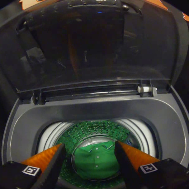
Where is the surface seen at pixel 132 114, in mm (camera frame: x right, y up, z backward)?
(83, -49, -206)

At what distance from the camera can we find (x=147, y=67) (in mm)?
171

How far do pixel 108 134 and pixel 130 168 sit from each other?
159 mm

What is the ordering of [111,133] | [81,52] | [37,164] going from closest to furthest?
[37,164] < [81,52] < [111,133]

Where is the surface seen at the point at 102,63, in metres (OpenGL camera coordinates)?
(0.015, 0.065, -0.173)

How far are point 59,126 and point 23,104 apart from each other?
0.112 meters

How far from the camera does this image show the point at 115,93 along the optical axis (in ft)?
0.632

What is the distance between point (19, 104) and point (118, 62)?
0.248 m

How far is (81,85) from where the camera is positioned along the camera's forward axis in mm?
199

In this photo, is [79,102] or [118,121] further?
[118,121]

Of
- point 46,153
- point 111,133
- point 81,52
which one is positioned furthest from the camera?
point 111,133

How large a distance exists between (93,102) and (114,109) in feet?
0.148

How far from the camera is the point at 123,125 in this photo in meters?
0.216

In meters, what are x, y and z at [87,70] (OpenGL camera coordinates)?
(-0.012, 0.051, -0.184)

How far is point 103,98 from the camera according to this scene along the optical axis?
0.184 m

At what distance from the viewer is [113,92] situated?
19.4 cm

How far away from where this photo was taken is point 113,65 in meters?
0.175

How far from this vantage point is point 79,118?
0.216 metres

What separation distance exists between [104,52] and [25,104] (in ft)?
0.691

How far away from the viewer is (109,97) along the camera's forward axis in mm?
185

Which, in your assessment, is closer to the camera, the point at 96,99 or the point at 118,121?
the point at 96,99

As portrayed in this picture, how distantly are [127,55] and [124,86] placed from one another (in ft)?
0.233

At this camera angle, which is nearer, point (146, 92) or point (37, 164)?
point (37, 164)
